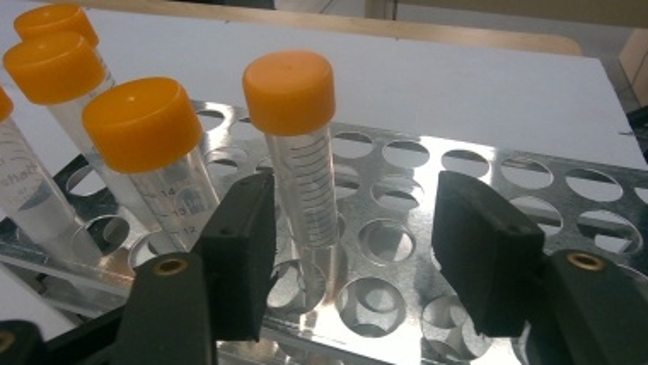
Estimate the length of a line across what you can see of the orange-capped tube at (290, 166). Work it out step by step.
True span ≈ 5.3 cm
Edge pixels: (287, 51), (292, 234)
Span in the image = sqrt((292 - 287)^2 + (234 - 51)^2) = 183 px
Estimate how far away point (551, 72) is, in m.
0.34
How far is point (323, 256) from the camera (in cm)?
11.6
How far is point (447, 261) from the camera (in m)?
0.10
